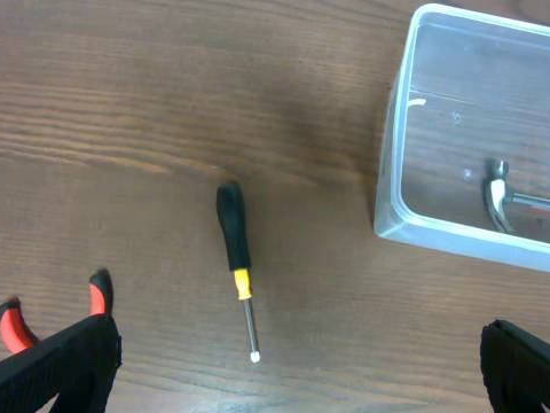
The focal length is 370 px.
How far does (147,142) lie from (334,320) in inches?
9.25

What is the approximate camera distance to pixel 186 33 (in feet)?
1.301

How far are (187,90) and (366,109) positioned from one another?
180 mm

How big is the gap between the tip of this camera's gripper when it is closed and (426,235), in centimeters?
20.4

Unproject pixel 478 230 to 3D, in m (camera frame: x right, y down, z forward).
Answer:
(0.132, 0.015, 0.232)

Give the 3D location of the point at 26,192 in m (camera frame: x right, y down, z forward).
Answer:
(-0.219, -0.013, 0.344)

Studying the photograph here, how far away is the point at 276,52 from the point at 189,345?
0.970 feet

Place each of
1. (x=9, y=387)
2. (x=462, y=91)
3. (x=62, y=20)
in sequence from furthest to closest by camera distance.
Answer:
(x=62, y=20) > (x=462, y=91) > (x=9, y=387)

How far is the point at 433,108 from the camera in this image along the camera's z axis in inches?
14.41

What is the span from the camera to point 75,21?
1.312 feet

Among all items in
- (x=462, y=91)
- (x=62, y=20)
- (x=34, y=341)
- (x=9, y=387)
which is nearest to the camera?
(x=9, y=387)

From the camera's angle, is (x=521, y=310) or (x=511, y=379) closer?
(x=511, y=379)

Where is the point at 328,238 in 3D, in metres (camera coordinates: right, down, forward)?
(0.048, 0.028, 0.331)

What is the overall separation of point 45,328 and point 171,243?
0.117 m

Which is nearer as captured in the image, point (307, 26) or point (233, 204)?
point (233, 204)

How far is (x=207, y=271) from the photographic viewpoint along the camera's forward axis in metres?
0.323

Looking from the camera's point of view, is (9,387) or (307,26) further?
(307,26)

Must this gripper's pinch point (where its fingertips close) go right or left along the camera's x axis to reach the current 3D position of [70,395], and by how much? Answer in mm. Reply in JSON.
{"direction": "left", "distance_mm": 51}

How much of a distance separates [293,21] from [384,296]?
0.990 feet

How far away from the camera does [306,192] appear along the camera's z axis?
1.130ft

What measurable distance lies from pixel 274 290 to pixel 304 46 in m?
0.255

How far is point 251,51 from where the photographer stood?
1.282 feet

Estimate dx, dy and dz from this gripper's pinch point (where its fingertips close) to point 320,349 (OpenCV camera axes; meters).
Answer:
(0.032, 0.083, 0.208)

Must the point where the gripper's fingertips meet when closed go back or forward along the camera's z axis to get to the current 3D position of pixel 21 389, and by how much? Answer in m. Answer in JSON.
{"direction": "back", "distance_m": 0.027}

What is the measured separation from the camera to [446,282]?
31.9 cm

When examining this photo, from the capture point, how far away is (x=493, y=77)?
340 millimetres

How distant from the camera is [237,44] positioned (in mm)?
393
